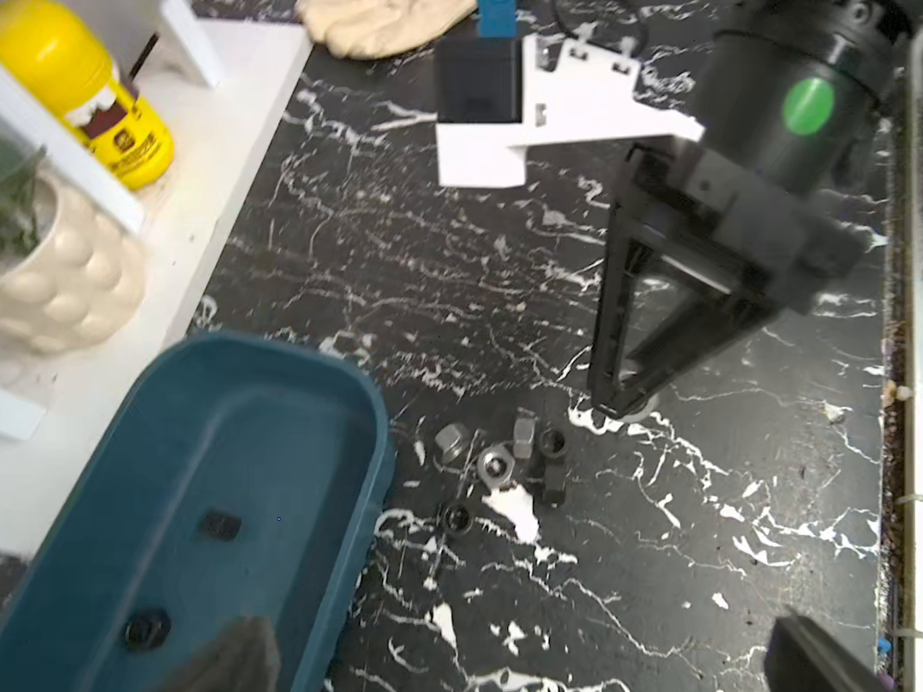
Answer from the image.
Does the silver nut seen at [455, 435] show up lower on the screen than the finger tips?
No

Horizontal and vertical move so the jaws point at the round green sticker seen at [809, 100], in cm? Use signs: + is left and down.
-9.2, -7.7

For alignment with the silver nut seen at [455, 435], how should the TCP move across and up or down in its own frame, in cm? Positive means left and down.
4.5, 11.1

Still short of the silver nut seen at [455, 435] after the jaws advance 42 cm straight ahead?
No

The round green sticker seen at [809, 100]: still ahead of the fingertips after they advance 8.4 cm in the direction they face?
Yes

